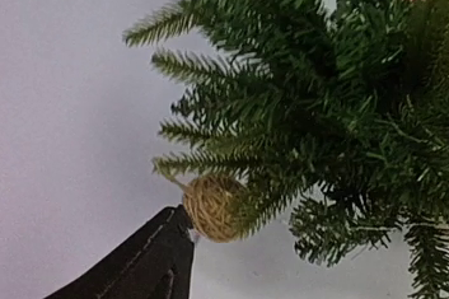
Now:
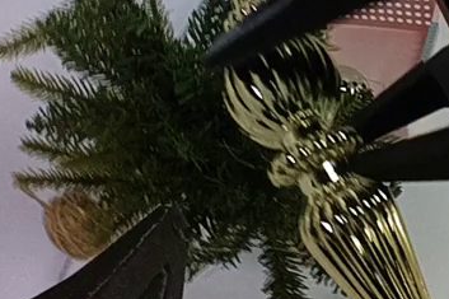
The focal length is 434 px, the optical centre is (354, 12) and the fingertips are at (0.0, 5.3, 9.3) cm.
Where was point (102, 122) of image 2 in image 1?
[253, 102]
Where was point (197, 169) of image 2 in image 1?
[361, 145]
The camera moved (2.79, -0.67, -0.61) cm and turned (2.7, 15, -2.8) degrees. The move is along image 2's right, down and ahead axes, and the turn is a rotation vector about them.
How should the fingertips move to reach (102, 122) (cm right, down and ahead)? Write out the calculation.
Same point in image 1: (253, 102)
Lens distortion: too large to triangulate
Estimated depth ~ 21.5 cm
Right of the camera ~ -14.5 cm
Down from the camera ~ 6.3 cm
Offset = (right, down, depth) - fingertips = (-14.5, 6.3, 21.5) - (0.0, 5.3, 9.3) = (-14.5, 1.0, 12.2) cm
Between the fingers? no
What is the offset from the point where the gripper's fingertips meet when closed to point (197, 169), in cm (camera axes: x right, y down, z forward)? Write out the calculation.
Same point in image 1: (361, 145)
Lens distortion: too large to triangulate
Estimated depth ~ 21.7 cm
Right of the camera ~ -8.6 cm
Down from the camera ~ 8.6 cm
Offset = (right, down, depth) - fingertips = (-8.6, 8.6, 21.7) - (0.0, 5.3, 9.3) = (-8.6, 3.3, 12.4) cm
Between the fingers? no
